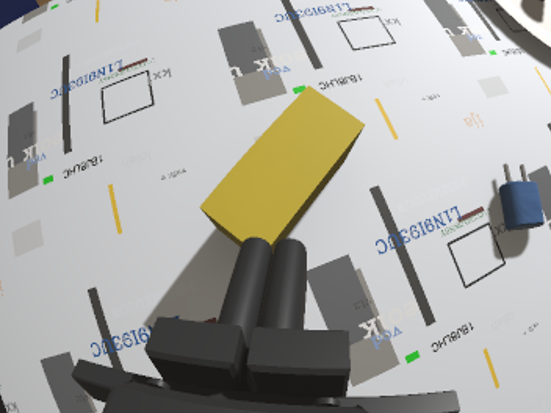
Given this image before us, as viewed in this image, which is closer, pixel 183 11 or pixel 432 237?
pixel 432 237

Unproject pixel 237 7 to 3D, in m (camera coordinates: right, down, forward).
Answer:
(-0.041, -0.180, 0.272)

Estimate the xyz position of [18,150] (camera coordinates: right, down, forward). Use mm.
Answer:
(-227, -45, 236)

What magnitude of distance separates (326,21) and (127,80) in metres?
0.179

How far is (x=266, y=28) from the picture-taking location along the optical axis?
10.45 inches

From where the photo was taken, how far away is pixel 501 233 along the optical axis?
0.733 feet

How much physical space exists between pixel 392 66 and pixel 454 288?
18.8 cm

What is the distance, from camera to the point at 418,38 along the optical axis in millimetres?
269

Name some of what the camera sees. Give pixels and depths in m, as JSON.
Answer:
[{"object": "plate", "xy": [547, 13], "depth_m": 0.294}, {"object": "block", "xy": [284, 171], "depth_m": 0.172}, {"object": "plug", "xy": [520, 202], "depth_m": 0.207}]

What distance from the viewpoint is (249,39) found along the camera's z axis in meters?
0.262

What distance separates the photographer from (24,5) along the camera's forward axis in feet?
3.681

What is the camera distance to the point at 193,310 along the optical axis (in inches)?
8.25

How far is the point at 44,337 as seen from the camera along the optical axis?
0.659 feet

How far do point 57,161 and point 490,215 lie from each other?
1.138 feet

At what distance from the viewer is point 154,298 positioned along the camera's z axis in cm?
21.1

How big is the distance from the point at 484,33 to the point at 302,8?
0.642ft
